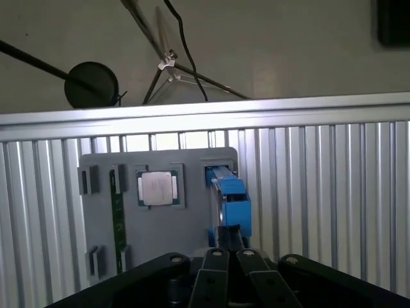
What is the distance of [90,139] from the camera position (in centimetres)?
33.5

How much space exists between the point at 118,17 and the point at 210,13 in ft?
1.32

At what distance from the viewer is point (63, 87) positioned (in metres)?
1.11

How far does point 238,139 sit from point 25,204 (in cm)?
29.9

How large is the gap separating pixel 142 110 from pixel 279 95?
91.2 cm

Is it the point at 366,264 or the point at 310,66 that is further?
the point at 310,66

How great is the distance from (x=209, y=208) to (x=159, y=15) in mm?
1063

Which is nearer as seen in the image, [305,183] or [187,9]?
[305,183]

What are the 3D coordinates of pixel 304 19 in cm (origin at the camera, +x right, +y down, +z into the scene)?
(43.9, -61.0, 111.2)

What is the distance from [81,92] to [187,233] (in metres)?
0.97

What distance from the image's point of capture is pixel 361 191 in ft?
1.10

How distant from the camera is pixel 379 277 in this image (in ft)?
1.11

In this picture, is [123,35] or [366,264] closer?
[366,264]

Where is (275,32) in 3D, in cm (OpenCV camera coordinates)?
(31.0, -55.5, 111.2)

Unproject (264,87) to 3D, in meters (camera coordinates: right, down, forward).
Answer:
(0.264, -0.307, 1.114)

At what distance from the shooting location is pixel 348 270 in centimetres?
33.8

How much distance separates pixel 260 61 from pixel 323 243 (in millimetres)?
947

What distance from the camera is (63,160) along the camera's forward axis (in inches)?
13.15

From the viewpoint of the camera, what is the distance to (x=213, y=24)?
3.647 ft

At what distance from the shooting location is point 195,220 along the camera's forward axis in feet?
1.08

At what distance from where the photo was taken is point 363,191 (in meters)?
0.34
